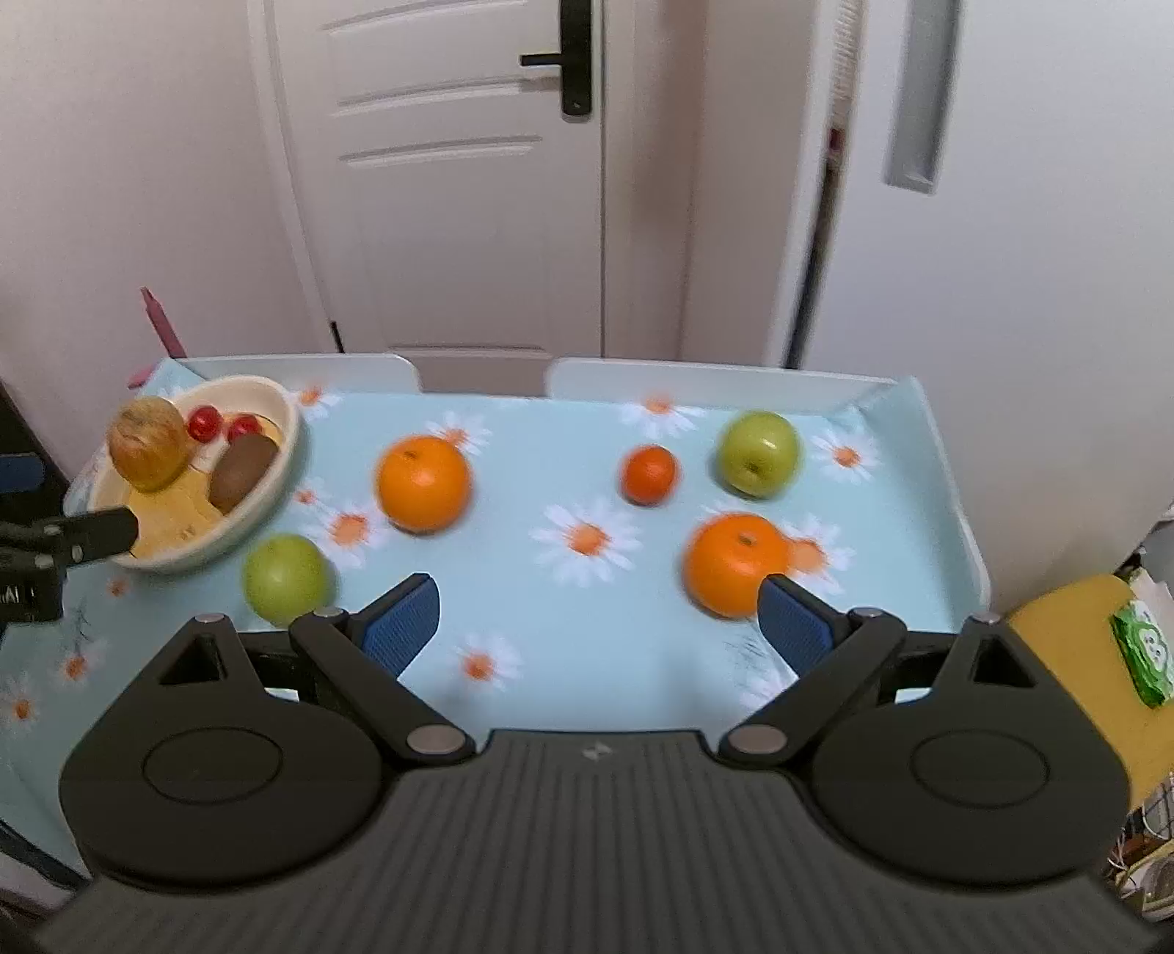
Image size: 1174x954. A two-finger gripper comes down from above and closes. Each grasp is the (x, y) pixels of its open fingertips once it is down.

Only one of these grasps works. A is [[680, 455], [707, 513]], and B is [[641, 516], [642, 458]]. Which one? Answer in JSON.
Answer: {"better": "B", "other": "slips"}

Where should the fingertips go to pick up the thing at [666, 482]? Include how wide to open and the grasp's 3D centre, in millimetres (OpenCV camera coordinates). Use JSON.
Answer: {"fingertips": [[606, 481], [691, 490]], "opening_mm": 55, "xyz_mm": [35, 22, 348]}

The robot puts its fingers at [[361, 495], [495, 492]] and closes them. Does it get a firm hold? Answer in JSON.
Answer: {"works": true}

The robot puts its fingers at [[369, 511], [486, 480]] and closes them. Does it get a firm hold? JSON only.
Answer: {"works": true}

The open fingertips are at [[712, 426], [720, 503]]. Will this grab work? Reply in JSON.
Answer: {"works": false, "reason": "slips"}

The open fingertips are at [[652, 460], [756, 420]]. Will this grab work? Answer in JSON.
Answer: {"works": false, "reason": "slips"}

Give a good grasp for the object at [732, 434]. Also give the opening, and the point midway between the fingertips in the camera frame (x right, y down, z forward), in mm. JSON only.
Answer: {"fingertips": [[691, 458], [817, 481]], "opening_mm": 84, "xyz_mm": [104, 12, 342]}

